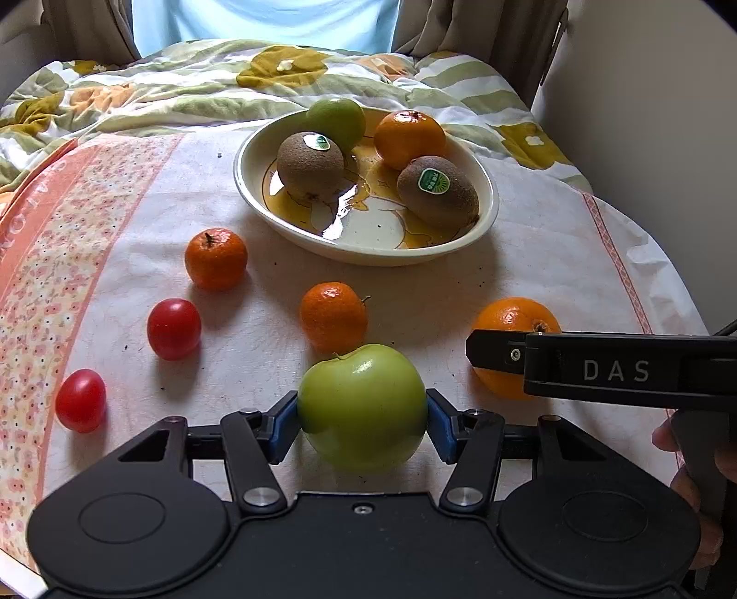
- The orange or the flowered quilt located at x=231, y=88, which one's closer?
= orange
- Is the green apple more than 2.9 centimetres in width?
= yep
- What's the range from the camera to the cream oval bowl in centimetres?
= 18.6
